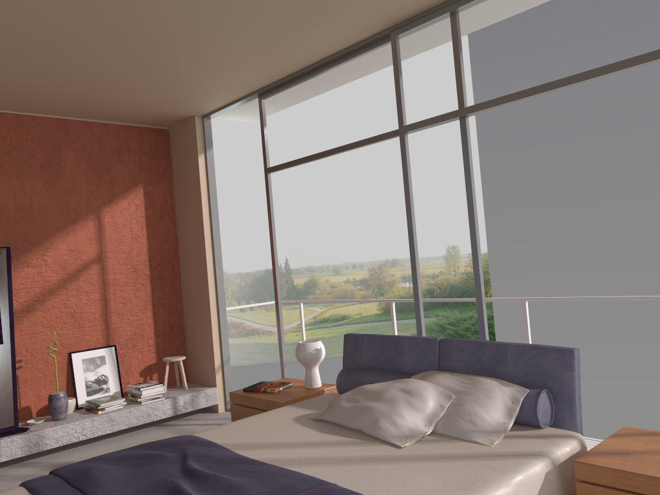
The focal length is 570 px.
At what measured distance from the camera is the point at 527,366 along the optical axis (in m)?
3.06

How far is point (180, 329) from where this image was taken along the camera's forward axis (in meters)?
6.41

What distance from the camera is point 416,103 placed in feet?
77.0

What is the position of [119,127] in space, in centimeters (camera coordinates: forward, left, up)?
(611, 225, 129)

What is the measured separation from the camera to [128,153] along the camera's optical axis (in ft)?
20.2

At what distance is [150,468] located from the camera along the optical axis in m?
2.64

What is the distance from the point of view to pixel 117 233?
6011 millimetres

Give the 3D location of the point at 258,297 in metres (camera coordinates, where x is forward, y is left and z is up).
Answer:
(22.88, 2.85, -2.00)

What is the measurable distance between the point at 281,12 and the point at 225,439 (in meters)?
2.70

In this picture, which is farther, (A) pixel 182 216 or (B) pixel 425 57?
(B) pixel 425 57

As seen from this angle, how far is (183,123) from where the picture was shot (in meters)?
6.27

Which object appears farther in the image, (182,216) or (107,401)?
(182,216)

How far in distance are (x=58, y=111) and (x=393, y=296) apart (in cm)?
1870

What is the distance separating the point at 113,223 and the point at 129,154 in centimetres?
78

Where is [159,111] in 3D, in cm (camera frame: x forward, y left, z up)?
(581, 173, 139)

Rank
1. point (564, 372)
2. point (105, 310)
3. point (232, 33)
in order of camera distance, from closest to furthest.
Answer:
point (564, 372) → point (232, 33) → point (105, 310)

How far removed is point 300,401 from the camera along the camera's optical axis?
13.1ft

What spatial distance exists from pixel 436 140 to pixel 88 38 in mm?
20656

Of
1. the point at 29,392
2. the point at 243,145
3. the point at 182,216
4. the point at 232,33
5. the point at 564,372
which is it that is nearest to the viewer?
the point at 564,372

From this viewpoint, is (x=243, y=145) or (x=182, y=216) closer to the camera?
(x=182, y=216)

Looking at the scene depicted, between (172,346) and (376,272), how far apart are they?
1723 cm

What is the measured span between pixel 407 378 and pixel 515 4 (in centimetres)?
267

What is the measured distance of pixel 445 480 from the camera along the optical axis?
2.30 m
